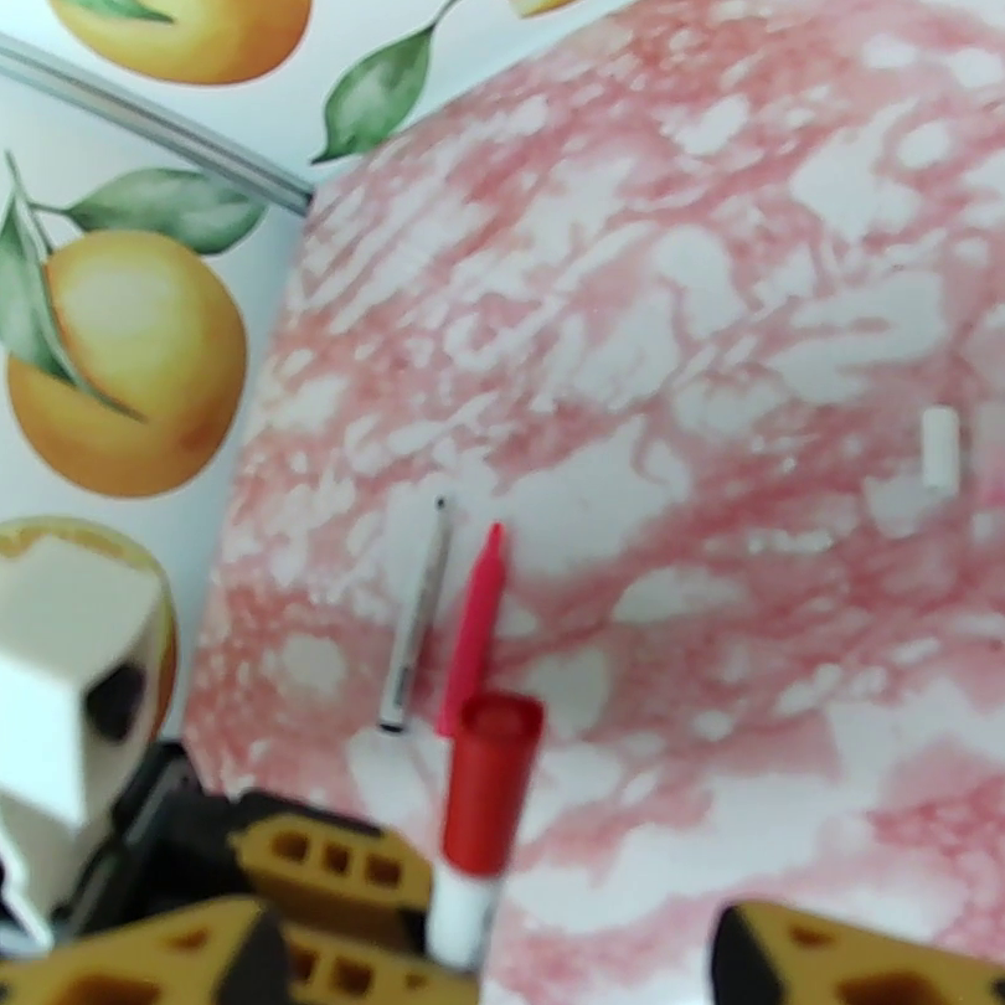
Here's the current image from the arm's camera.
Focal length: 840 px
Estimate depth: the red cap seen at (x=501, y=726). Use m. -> 0.14 m
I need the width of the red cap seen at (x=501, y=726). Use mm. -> 14 mm
